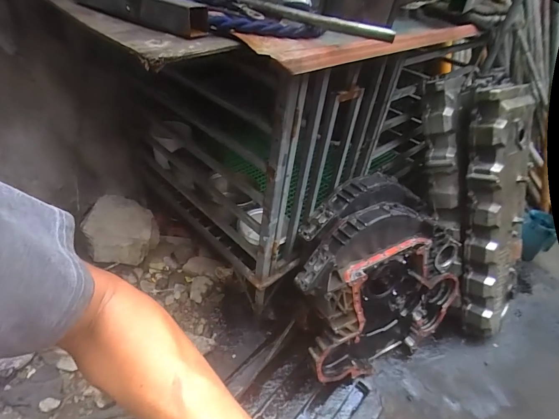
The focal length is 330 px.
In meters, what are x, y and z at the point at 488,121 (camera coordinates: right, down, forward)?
(0.730, -0.308, 1.156)

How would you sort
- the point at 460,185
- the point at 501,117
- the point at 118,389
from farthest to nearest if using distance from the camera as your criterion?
the point at 460,185, the point at 501,117, the point at 118,389

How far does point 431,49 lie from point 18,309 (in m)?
1.350

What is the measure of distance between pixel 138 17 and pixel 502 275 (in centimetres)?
151.9

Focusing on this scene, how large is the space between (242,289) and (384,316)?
60.9cm

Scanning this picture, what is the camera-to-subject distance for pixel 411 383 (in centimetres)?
132.4

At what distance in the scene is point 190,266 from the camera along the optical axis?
159.7 cm

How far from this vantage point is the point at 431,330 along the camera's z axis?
1397 millimetres

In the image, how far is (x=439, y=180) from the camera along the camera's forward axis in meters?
1.378

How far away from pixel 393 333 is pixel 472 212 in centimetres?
58.0

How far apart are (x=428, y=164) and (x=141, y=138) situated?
1.234 meters

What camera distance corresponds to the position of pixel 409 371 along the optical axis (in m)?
1.365

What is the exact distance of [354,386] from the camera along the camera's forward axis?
1.295m

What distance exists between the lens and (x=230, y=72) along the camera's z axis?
2.967ft

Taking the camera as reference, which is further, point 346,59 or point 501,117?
point 501,117

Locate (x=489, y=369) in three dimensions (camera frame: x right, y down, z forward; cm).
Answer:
(88.6, 67.8, 139.7)

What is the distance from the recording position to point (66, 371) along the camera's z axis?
46.06 inches

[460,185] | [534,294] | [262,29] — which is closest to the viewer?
[262,29]

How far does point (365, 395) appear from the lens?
4.173 feet

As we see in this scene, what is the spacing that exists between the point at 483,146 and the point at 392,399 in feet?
3.293

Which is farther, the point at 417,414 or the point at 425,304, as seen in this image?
the point at 425,304

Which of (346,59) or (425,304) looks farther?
(425,304)

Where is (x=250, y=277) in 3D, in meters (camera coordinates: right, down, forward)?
(-0.108, 0.258, 1.249)
